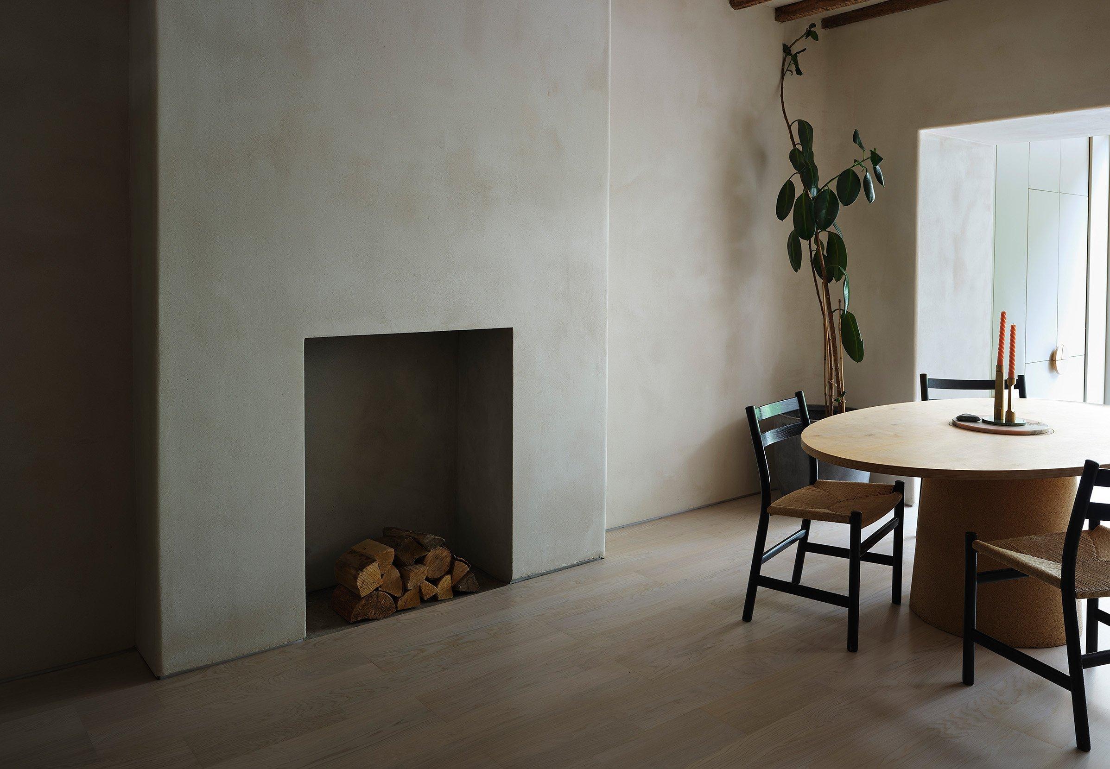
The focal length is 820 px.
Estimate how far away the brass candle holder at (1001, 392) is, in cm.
331.2
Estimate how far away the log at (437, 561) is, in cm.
357.2
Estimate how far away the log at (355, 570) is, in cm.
334.4
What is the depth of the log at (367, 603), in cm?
334.0
